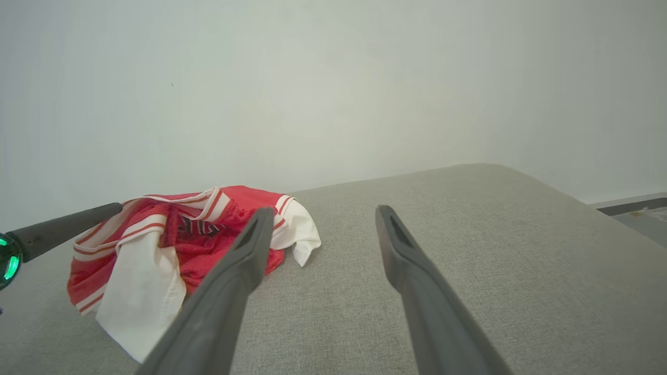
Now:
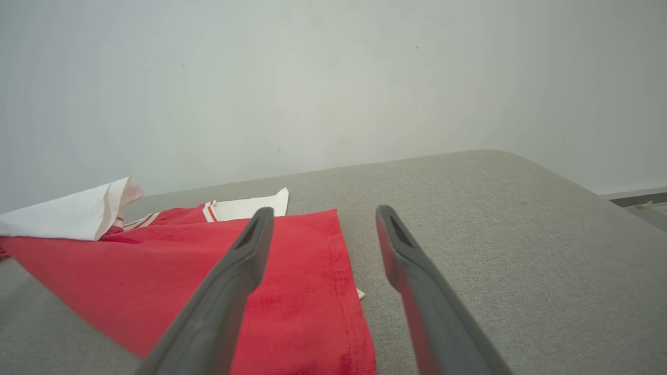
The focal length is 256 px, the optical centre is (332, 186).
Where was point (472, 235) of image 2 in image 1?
[472, 260]
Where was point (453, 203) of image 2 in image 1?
[450, 224]
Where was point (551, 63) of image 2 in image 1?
[541, 75]
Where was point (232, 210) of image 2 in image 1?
hidden
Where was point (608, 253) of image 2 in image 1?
[612, 277]
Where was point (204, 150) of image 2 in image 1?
[196, 169]
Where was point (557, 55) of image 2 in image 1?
[547, 67]
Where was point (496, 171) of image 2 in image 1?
[493, 187]
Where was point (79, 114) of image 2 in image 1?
[67, 136]
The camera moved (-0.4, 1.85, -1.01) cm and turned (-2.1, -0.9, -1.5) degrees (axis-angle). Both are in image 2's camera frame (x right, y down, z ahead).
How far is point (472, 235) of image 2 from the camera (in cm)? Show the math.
In image 1: (472, 260)
Lens distortion: small
With the camera's turn undone = (472, 260) rotated by (2.1, 0.9, 1.5) degrees = (474, 254)
Parallax in y = 254 − 235 = 19 px
Pixels from centre = 254 − 186 = 68 px
Depth = (focal length × move down − pixels from centre × move ahead) ÷ parallax = (256 × 1.85 − 68 × (-1.01)) ÷ 19 = (473.6 − (-68.68)) ÷ 19 = 542.28 ÷ 19 = 28.5 cm
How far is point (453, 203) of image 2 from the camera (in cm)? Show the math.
In image 1: (450, 224)
Lens distortion: small
With the camera's turn undone = (450, 224) rotated by (2.1, 0.9, 1.5) degrees = (453, 218)
Parallax in y = 218 − 203 = 15 px
Pixels from centre = 218 − 186 = 32 px
Depth = (focal length × move down − pixels from centre × move ahead) ÷ parallax = (256 × 1.85 − 32 × (-1.01)) ÷ 15 = (473.6 − (-32.32)) ÷ 15 = 505.92 ÷ 15 = 33.7 cm
